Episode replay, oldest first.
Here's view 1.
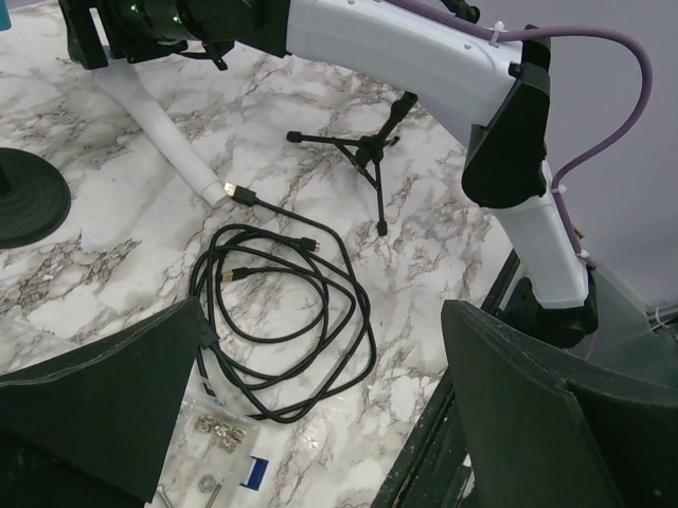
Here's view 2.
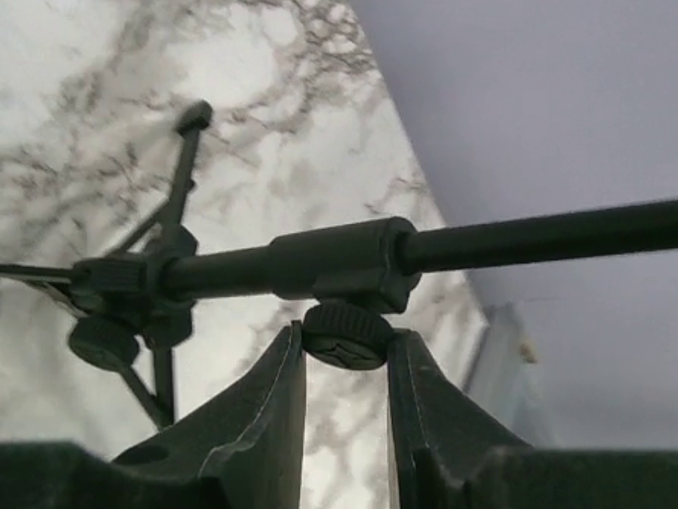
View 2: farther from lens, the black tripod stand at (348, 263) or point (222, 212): Point (222, 212).
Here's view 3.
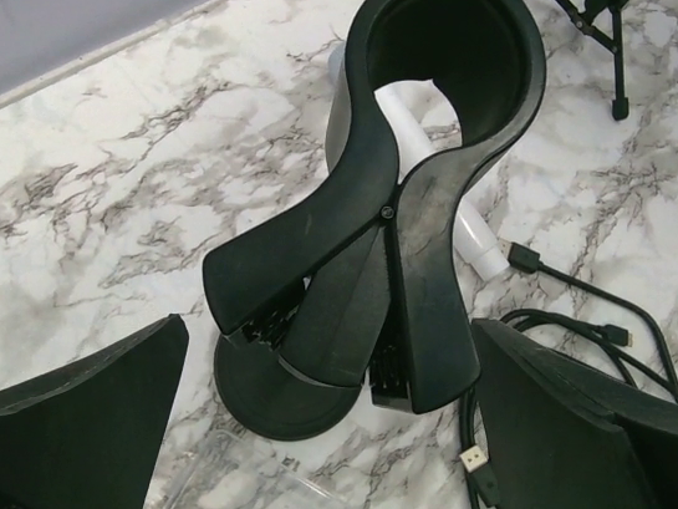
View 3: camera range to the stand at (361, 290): 5.0 inches.
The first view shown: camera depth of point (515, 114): 12.3 inches.
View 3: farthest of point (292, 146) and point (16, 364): Point (292, 146).
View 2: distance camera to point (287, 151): 14.1 inches.
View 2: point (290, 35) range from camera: 14.6 inches.
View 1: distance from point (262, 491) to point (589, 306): 16.6 inches.
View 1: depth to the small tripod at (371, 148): 22.6 inches.
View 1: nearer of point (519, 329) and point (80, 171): Point (80, 171).
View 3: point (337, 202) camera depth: 5.0 inches.
